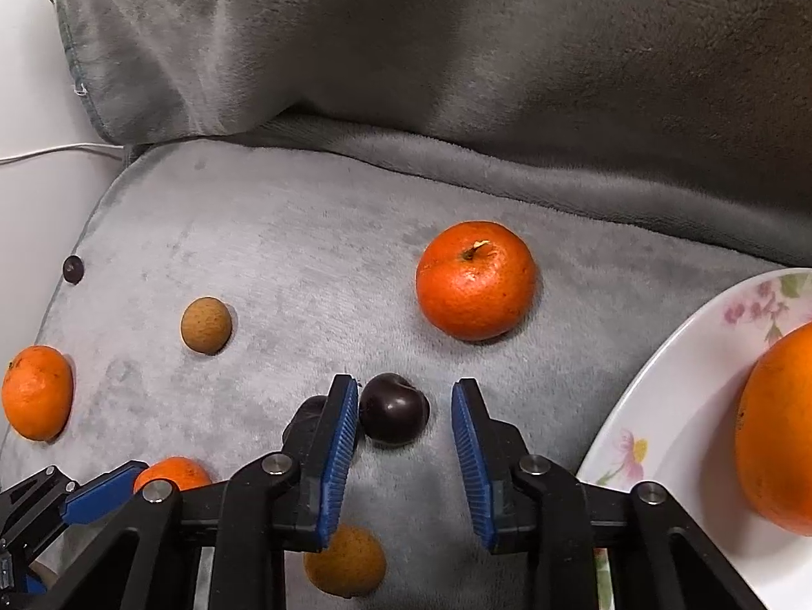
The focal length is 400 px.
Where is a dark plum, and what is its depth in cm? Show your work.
Position in the image: (395, 418)
Edge pixels: (365, 385), (418, 438)
Apparent size = √((418 - 365)² + (438 - 385)²) = 75 px
True size ≈ 2.5 cm
Distance from the camera = focal length · true size / apparent size = 400 · 2.5 / 75 = 13.3 cm
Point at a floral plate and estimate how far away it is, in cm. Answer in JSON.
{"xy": [674, 390], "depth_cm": 9.0}
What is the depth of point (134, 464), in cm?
14.7
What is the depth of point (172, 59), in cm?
18.5
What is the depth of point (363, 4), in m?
0.11
